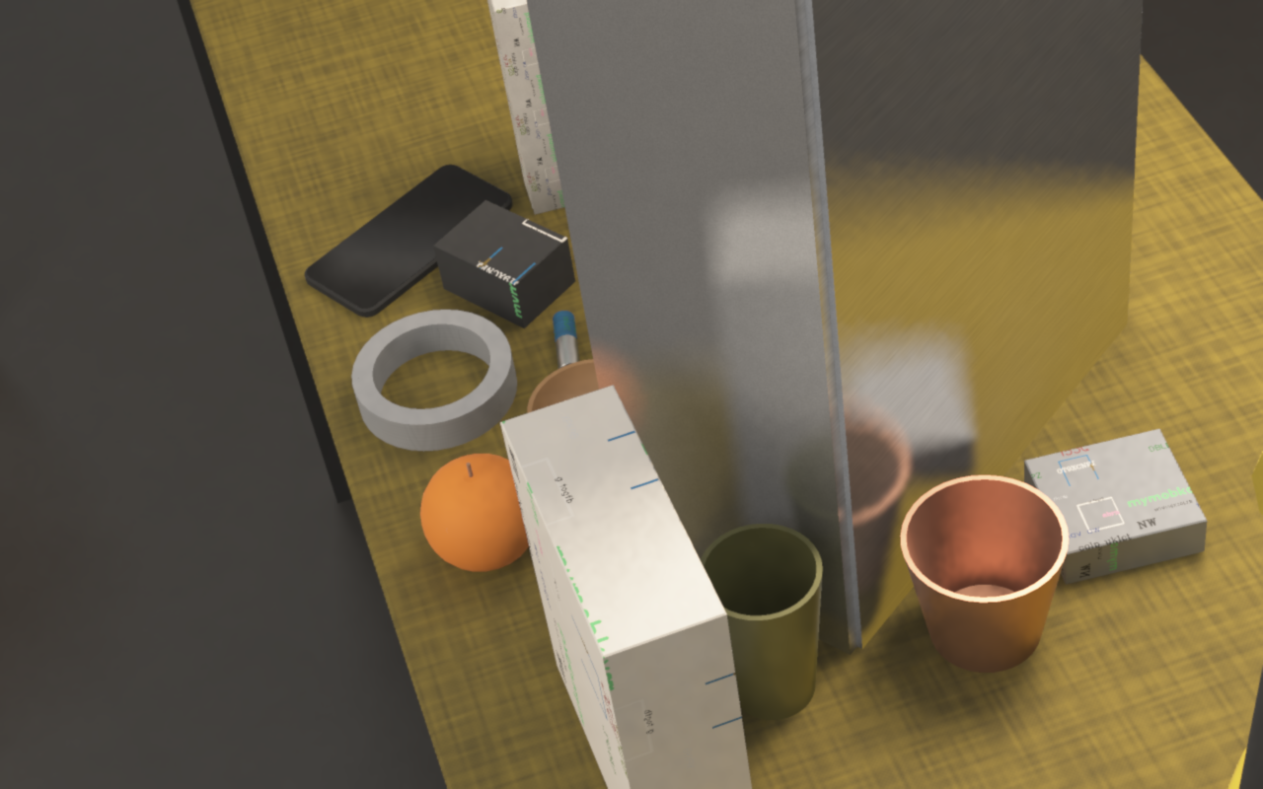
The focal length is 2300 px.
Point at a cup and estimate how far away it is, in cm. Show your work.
Position in the image: (775, 641)
Edges: (751, 524), (801, 709)
Span in pixels = sqrt((801 - 751)**2 + (709 - 524)**2) = 192 px
True span ~ 11.0 cm
Distance from the camera = focal length * true span / span in pixels = 2300 * 11.0 / 192 = 131.8 cm
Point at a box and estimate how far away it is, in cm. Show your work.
Position in the image: (504, 263)
Edges: (447, 234), (563, 292)
Span in pixels = sqrt((563 - 447)**2 + (292 - 234)**2) = 130 px
True span ~ 8.6 cm
Distance from the camera = focal length * true span / span in pixels = 2300 * 8.6 / 130 = 152.2 cm
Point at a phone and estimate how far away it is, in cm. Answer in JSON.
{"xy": [400, 242], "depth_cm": 157.3}
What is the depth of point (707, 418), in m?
1.227
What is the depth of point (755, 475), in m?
1.234
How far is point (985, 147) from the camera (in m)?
1.175
